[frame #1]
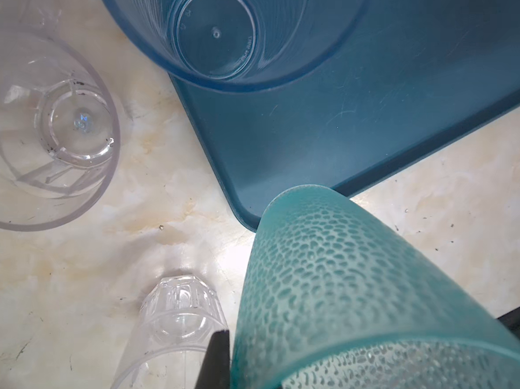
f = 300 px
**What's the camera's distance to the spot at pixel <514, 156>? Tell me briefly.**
The camera is 30.0 cm from the spot at pixel <514, 156>.

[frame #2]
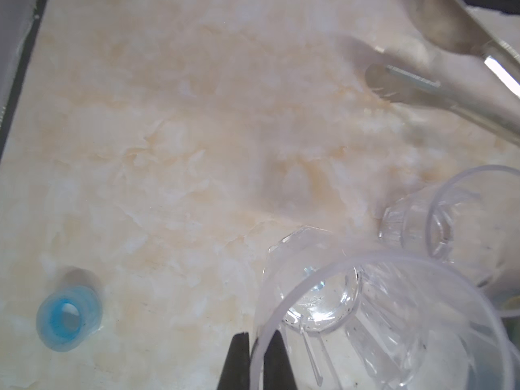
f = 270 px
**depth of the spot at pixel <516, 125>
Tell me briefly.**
The spot at pixel <516, 125> sits about 25.8 cm away.

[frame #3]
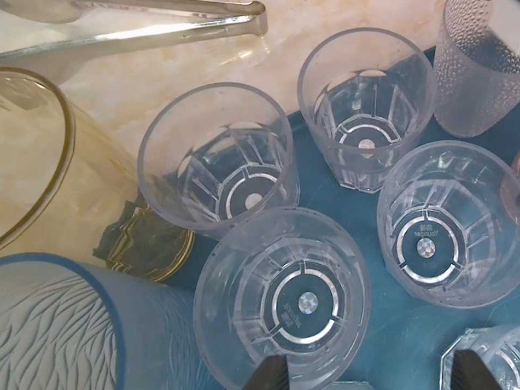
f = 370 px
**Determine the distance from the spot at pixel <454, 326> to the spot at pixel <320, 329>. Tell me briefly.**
Just about 9.4 cm.

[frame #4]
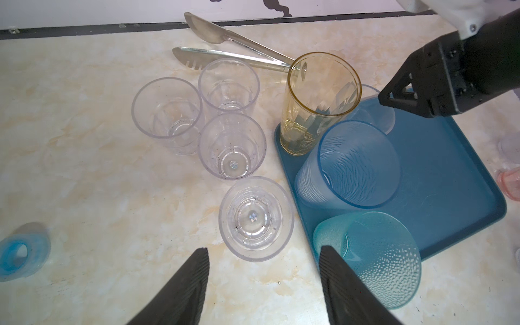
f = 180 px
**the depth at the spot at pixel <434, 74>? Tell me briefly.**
Looks like 17.3 cm.

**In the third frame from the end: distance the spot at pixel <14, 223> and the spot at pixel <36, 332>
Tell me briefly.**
It comes to 9.9 cm.

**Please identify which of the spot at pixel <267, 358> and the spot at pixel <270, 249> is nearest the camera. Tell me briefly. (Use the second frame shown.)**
Pretty sure it's the spot at pixel <267, 358>.

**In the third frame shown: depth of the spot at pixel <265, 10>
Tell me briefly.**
33.2 cm or so.

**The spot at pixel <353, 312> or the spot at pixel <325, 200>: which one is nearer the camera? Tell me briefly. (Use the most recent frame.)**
Looks like the spot at pixel <353, 312>.

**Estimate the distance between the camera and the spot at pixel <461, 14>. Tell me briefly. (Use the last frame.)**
16.4 cm.

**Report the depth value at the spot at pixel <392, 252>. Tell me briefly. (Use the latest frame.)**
It's 18.9 cm away.

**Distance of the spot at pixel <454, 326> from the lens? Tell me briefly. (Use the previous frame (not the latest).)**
Close to 23.6 cm.

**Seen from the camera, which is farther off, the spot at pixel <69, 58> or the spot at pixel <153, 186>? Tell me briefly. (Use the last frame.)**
The spot at pixel <69, 58> is farther.

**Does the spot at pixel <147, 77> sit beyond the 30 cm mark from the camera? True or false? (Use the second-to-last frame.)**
True

